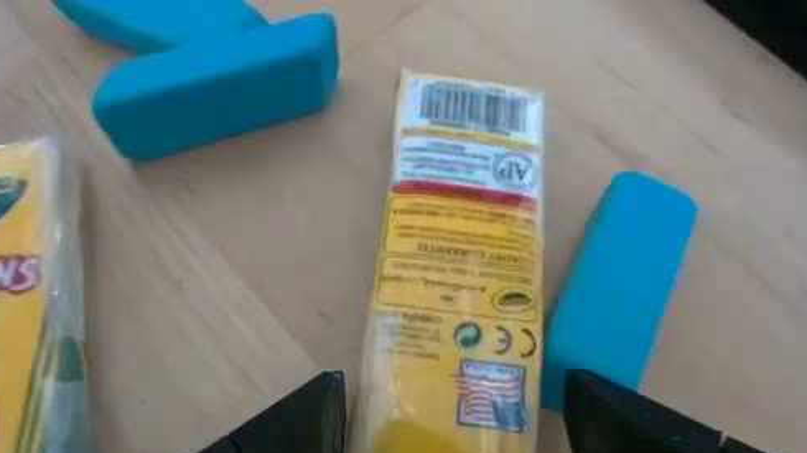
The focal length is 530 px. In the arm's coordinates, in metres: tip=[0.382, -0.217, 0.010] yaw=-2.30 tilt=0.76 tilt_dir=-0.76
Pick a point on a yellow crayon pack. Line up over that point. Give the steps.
Yellow crayon pack: at (442, 450)
Where the gripper would land: (454, 388)
Gap right in the picture ≈ -0.004 m
Gap up in the picture ≈ -0.013 m
Picture right, in the arm's axes = (cos(yaw), sin(yaw)) = (cos(-2.30), sin(-2.30)) = (-0.666, -0.746)
Picture up, in the arm's axes = (-sin(yaw), cos(yaw)) = (0.746, -0.666)
Move = gap right * picture right + gap up * picture up = -0.004 * (-0.666, -0.746) + (-0.013) * (0.746, -0.666) = (-0.007, 0.012) m
New position = tip + move = (0.382, -0.217) + (-0.007, 0.012) = (0.375, -0.205) m
Distance to move = sqrt((-0.007)^2 + 0.012^2) = 0.014 m
Lined up before the move (within 0.02 m)? 0.014 < 0.02, so yes
